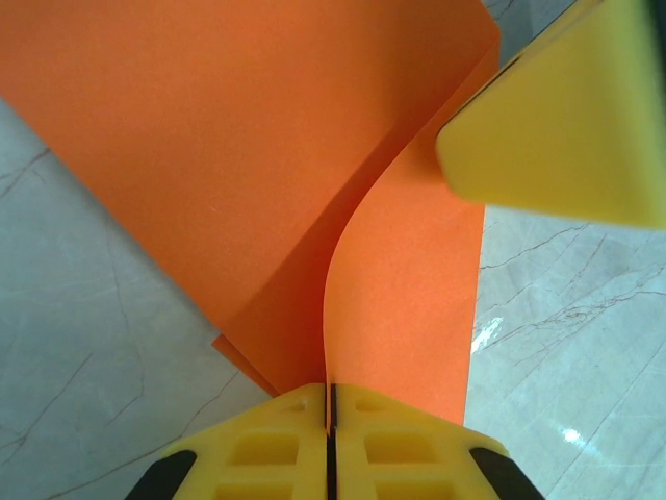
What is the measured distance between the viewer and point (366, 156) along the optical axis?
0.090 m

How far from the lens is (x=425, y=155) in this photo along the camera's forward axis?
0.316ft

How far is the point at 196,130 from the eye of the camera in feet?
0.241

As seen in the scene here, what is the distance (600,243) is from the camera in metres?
0.140

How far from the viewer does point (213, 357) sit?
0.268 ft

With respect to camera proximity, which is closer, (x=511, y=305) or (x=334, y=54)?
(x=334, y=54)

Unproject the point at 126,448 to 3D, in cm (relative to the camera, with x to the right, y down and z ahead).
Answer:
(-3.8, 3.7, 7.6)

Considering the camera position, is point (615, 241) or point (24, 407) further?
point (615, 241)

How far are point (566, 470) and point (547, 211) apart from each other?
12.5cm

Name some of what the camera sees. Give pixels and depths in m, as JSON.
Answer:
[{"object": "orange paper", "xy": [260, 156], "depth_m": 0.079}]

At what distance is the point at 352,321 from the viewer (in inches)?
3.68

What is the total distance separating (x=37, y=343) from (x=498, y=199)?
85 millimetres

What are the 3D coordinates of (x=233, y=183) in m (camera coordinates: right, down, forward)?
(-0.018, -0.013, 0.078)

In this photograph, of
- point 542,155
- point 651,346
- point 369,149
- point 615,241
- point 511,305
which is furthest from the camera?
point 651,346

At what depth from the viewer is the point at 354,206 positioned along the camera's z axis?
3.54 inches

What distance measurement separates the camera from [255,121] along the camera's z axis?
0.257ft
